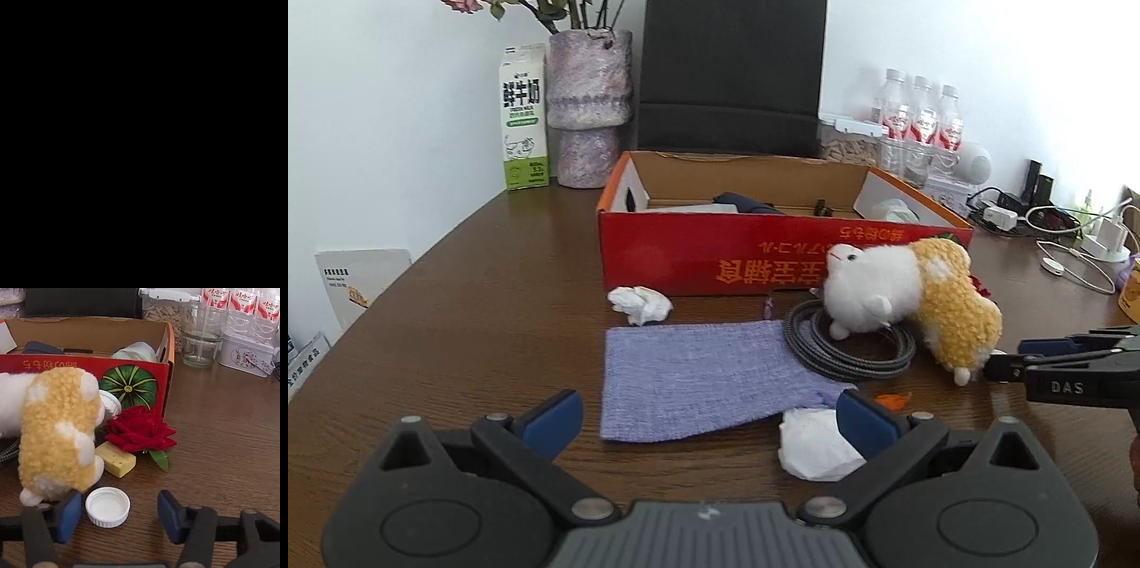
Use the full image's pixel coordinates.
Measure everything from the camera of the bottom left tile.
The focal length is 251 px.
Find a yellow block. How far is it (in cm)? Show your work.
Location: (116, 459)
Opposite edges: (107, 471), (120, 449)
Size in pixels = √((120 - 107)² + (471 - 449)²) = 26 px
Physical size ≈ 2.1 cm
Distance from the camera = focal length · physical size / size in pixels = 251 · 2.1 / 26 = 20.3 cm
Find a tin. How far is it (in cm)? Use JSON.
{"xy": [247, 355], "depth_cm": 41.2}
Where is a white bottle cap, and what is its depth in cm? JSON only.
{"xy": [107, 507], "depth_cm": 16.8}
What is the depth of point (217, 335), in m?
0.405
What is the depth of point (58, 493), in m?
0.159
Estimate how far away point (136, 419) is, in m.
0.206
